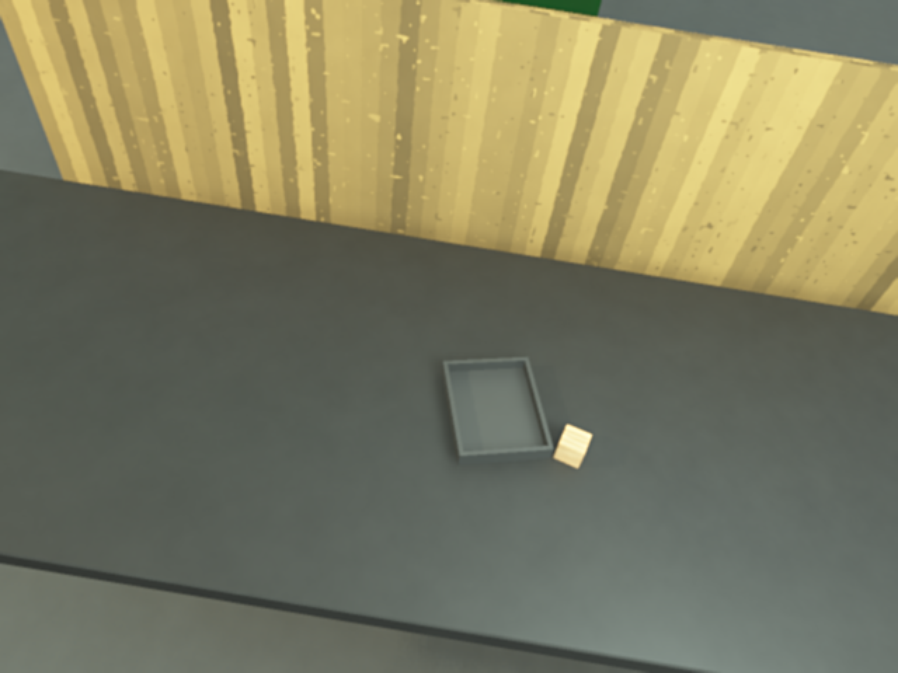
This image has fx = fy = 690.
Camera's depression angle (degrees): 48
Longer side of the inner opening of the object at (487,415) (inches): 5
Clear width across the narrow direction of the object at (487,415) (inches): 4
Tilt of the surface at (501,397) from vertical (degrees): 90
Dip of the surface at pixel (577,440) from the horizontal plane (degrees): 0
